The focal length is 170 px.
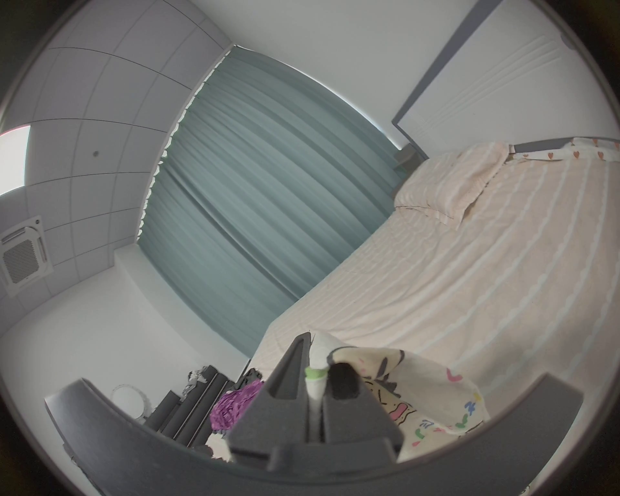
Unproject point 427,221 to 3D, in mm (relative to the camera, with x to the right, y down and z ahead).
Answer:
(504, -116, 616)

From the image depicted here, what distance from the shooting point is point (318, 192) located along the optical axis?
145.2 centimetres

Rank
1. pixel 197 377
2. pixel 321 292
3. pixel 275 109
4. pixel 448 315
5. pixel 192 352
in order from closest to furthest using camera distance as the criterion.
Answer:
pixel 448 315 → pixel 321 292 → pixel 275 109 → pixel 197 377 → pixel 192 352

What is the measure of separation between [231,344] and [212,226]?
1.87m

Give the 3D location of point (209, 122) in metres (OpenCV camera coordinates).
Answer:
(-1.096, -1.369, 1.381)

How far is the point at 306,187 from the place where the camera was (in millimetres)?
1453

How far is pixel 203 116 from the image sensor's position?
4.473 feet

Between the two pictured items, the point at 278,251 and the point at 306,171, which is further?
the point at 278,251

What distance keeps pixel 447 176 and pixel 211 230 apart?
6.817 ft

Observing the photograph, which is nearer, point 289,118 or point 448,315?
point 448,315

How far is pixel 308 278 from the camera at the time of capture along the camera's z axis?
1.71 m

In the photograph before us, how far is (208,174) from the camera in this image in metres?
1.55

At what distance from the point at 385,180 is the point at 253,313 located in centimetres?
211.2

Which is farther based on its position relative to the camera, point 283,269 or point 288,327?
point 283,269

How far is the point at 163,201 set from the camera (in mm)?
1764

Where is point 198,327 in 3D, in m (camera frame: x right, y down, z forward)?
(-1.696, 1.209, 2.123)

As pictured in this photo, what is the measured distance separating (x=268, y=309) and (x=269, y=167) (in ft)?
5.18

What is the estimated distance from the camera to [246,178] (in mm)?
1504

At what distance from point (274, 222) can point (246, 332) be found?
1678 millimetres

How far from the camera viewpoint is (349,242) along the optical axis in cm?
153.7

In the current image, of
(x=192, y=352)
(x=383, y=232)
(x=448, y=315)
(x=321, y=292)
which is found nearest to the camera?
(x=448, y=315)

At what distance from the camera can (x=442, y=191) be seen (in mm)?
493

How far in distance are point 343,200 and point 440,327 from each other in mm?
1304
